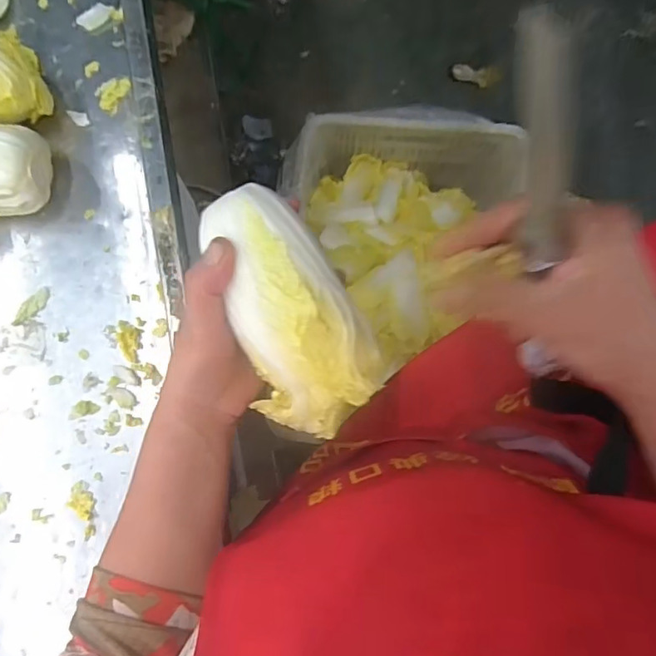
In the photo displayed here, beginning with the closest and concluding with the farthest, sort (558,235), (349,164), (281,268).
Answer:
1. (558,235)
2. (281,268)
3. (349,164)

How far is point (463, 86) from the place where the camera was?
4.536ft

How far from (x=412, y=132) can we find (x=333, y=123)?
151 mm

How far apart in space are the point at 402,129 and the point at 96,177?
711 mm

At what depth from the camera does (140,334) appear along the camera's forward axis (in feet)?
1.583

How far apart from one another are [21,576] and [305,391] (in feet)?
1.182

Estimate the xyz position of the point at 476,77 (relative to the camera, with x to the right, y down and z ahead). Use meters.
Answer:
(0.341, -0.582, 1.374)

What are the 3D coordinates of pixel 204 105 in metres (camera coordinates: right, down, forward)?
(-0.258, -0.448, 1.120)

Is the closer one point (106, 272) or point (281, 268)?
point (281, 268)

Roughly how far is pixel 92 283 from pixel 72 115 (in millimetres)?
168

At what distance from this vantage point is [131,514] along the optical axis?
31.6cm

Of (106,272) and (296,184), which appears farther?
(296,184)

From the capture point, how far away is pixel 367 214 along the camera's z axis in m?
1.058

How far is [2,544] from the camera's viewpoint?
45.5cm

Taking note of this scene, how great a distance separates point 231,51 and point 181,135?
0.351 meters

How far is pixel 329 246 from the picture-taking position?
3.303ft

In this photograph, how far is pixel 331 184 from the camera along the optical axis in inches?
43.70

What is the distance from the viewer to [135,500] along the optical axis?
31.9 centimetres

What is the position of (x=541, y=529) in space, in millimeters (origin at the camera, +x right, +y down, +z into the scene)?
(96, 92, 244)

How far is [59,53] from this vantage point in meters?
0.534

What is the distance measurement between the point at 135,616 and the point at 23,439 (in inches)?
10.22

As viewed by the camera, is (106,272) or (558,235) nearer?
(558,235)

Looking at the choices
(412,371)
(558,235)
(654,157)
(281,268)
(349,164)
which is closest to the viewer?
(558,235)
